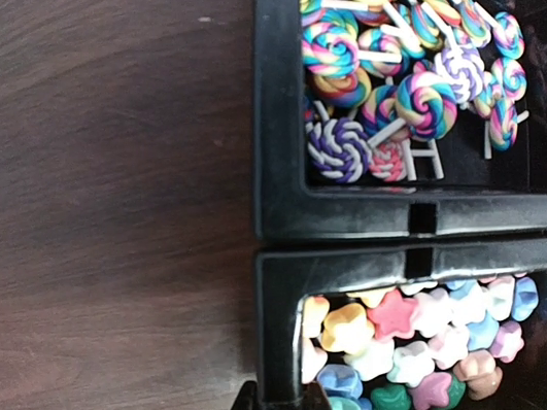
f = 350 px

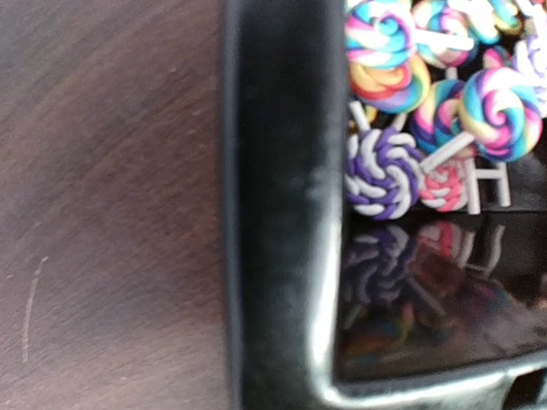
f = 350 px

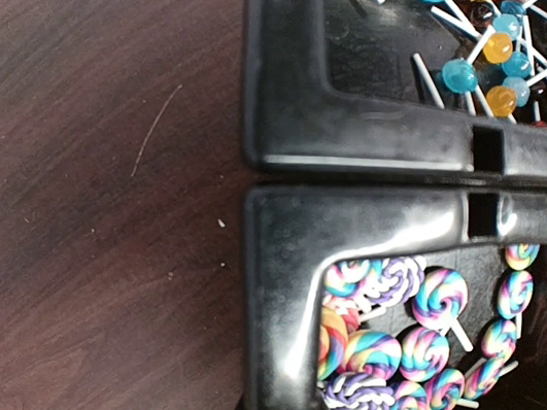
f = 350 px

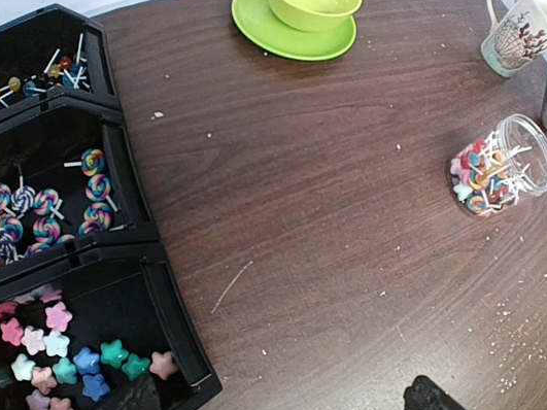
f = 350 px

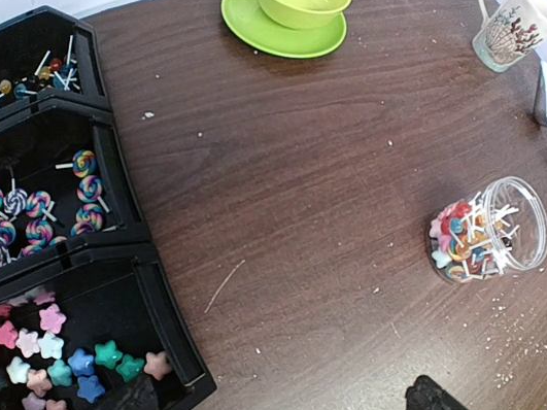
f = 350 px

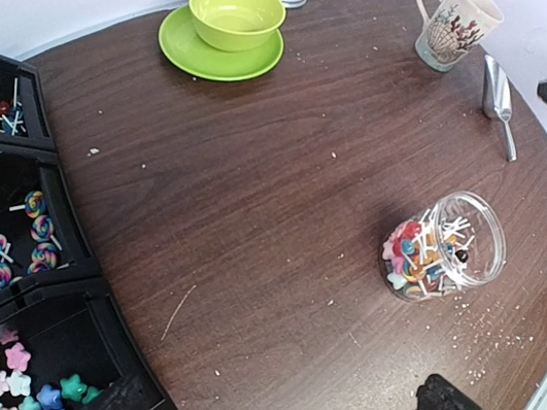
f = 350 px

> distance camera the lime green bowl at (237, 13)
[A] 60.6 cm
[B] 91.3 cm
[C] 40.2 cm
[C] 40.2 cm
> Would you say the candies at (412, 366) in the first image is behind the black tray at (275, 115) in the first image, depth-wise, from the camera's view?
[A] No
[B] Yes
[B] Yes
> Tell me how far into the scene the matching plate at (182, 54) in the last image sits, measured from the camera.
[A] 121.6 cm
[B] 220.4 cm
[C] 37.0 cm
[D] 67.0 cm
[C] 37.0 cm
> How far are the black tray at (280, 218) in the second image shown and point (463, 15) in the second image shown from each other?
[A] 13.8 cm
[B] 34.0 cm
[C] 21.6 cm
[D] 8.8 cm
[D] 8.8 cm
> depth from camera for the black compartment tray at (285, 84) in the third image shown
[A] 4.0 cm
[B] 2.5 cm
[A] 4.0 cm
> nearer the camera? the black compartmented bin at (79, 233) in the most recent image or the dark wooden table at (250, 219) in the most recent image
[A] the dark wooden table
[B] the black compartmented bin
[B] the black compartmented bin
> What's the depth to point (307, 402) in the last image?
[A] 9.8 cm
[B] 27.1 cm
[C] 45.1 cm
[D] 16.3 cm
[B] 27.1 cm
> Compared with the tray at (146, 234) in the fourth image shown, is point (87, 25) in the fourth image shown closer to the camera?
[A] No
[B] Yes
[A] No
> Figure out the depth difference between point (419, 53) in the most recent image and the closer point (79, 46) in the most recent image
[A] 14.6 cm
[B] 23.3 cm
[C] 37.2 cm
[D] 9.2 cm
[A] 14.6 cm
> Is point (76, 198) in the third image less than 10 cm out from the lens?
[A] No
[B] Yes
[A] No
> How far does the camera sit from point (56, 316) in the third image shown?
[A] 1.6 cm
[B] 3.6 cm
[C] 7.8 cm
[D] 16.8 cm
[D] 16.8 cm
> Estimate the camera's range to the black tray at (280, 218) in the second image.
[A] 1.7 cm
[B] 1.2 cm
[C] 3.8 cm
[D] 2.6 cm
[C] 3.8 cm
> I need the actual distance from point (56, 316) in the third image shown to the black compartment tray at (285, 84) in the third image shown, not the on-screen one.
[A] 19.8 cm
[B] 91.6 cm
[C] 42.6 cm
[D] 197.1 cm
[A] 19.8 cm
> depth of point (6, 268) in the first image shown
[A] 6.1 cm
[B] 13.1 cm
[B] 13.1 cm
